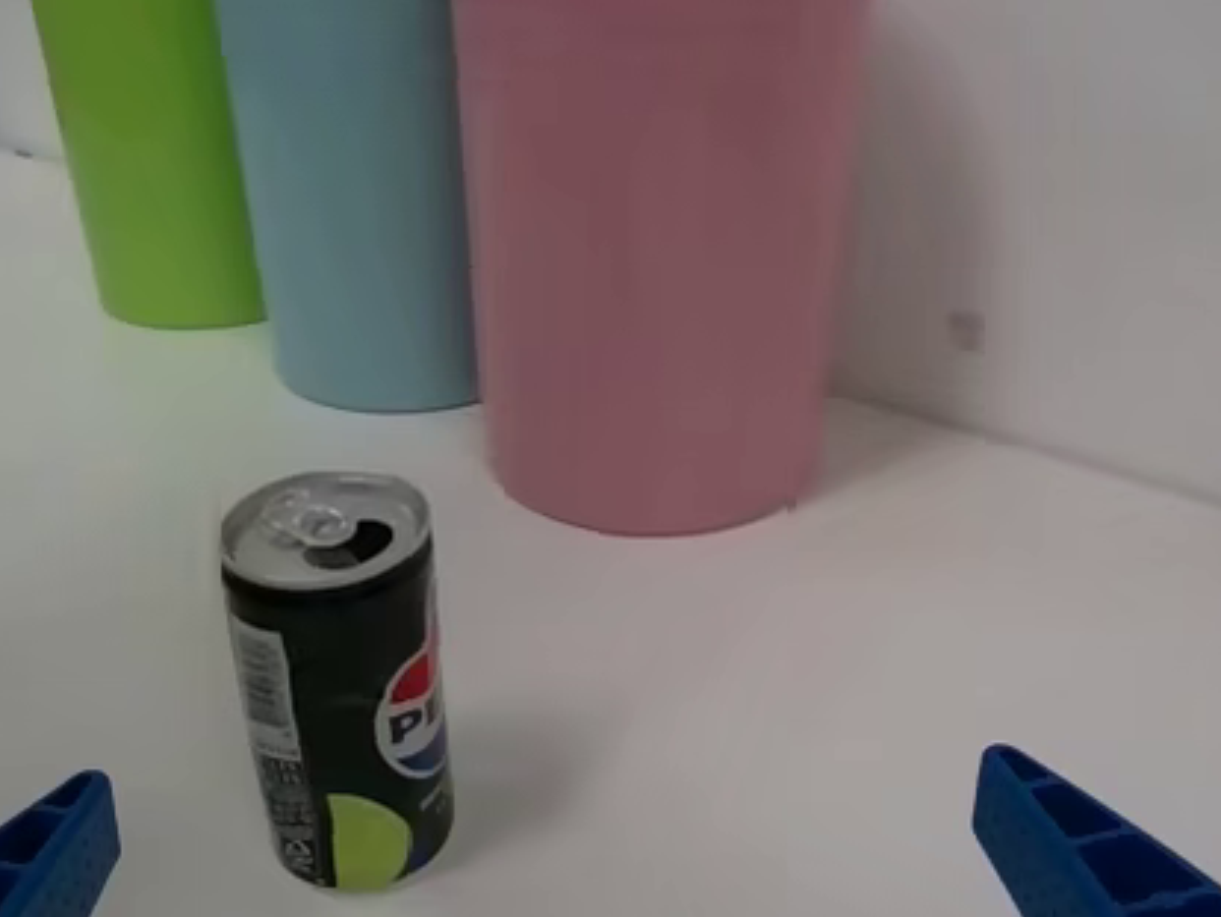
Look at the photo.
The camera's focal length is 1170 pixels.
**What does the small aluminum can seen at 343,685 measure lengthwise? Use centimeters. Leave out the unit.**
11.4

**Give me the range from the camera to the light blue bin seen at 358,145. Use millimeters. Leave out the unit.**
507

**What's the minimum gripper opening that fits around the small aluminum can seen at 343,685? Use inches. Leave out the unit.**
2.0

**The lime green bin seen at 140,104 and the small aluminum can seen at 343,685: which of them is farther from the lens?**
lime green bin

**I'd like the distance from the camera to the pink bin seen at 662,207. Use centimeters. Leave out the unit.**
40.5

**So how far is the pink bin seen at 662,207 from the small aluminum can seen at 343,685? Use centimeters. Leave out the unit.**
20.9

